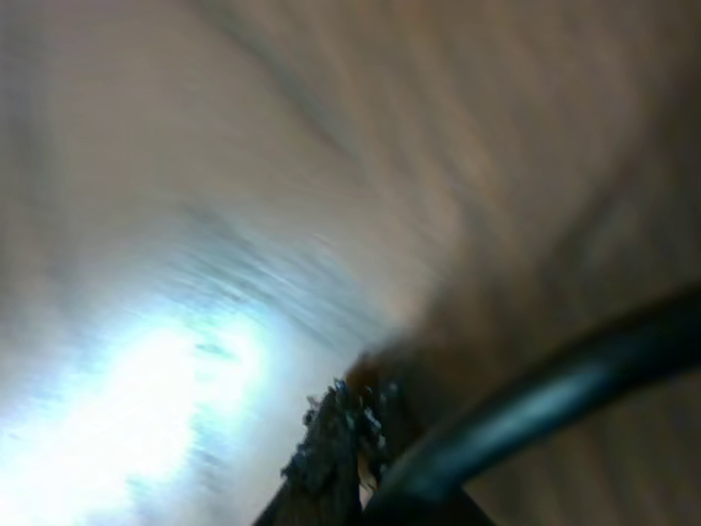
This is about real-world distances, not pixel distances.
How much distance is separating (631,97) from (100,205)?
10.6 centimetres

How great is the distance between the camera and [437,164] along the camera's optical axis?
0.090 m

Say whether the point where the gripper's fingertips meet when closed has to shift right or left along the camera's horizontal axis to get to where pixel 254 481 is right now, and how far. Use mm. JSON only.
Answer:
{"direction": "left", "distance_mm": 22}

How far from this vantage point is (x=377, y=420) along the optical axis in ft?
0.314

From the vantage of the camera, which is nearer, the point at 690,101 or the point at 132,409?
the point at 690,101

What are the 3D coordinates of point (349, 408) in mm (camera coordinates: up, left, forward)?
(-28, 0, 93)

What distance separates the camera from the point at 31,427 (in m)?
0.111

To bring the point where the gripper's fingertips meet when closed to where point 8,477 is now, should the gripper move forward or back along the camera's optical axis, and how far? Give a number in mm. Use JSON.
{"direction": "forward", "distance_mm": 19}

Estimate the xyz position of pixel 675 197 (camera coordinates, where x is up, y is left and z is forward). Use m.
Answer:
(0.012, -0.059, 0.085)

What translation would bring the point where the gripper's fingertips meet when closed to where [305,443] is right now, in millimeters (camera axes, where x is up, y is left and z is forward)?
(-4, 10, 5)

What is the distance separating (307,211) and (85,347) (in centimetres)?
6.0

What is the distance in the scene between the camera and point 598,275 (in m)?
0.089

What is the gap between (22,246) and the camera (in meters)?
0.105

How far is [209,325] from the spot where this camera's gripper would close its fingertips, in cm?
3.8

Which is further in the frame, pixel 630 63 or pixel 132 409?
pixel 132 409

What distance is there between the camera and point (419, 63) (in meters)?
0.088

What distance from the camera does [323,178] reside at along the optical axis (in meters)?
0.093

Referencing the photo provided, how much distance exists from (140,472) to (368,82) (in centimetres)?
9.9

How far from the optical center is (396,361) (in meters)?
0.097

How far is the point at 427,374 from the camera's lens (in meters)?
0.096

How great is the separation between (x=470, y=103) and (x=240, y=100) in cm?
4.5

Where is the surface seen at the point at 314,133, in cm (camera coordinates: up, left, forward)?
(2.5, 0.7, 9.2)

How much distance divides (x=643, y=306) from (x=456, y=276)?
3.5 cm
